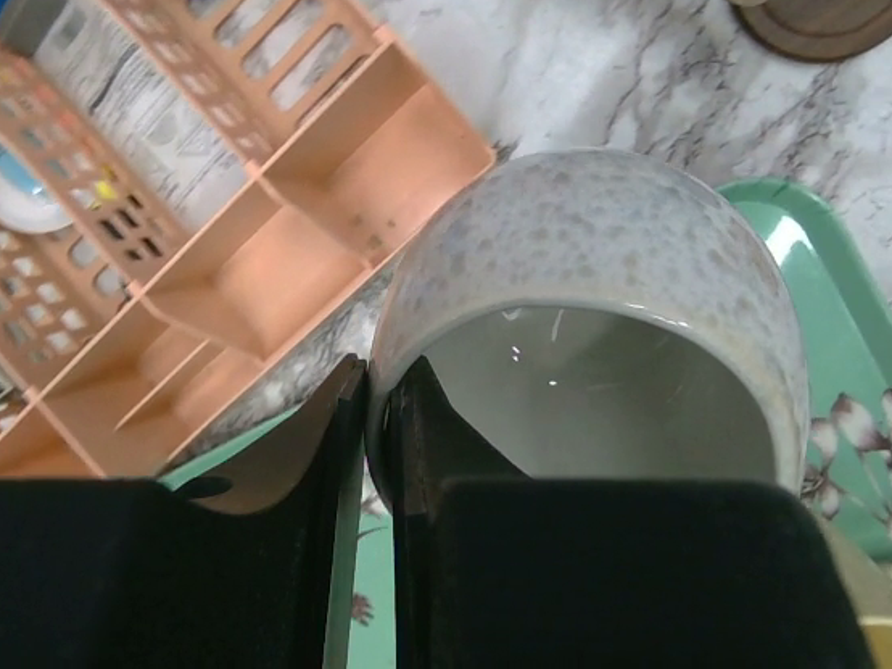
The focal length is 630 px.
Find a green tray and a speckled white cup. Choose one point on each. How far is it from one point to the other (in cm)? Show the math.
Green tray: pixel (863, 479), depth ≈ 32.6 cm
Speckled white cup: pixel (652, 321), depth ≈ 10.0 cm
Gap across the image ≈ 21.9 cm
Depth gap = 32.6 − 10.0 = 22.6 cm
Total distance = √(gap across the image² + depth gap²) = √(21.9² + 22.6²) = 31.5 cm
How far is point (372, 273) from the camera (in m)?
0.32
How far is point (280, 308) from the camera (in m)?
0.35
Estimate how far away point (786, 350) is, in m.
0.11
